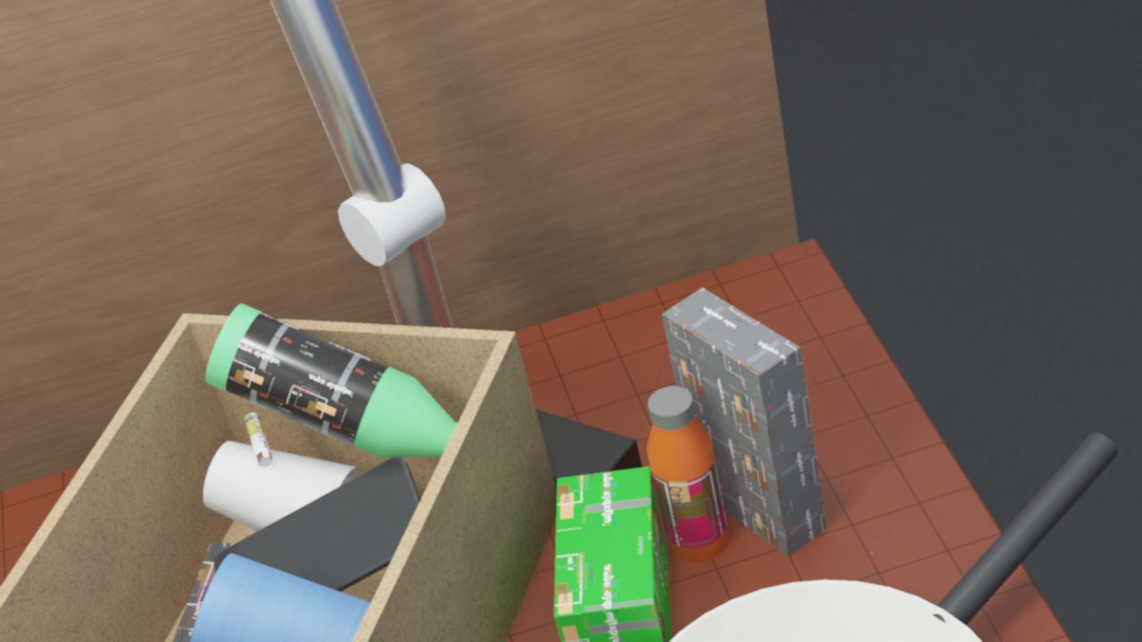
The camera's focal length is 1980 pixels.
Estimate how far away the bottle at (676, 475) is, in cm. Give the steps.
True size ≈ 4.4 cm
Endpoints: (653, 481), (716, 467)
Apparent size = √((716 − 653)² + (481 − 467)²) = 65 px
Depth = focal length × true size / apparent size = 1980 × 4.4 / 65 = 134.0 cm
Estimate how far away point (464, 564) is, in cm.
129.0
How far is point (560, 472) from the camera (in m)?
1.443
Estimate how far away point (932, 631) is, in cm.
126.2
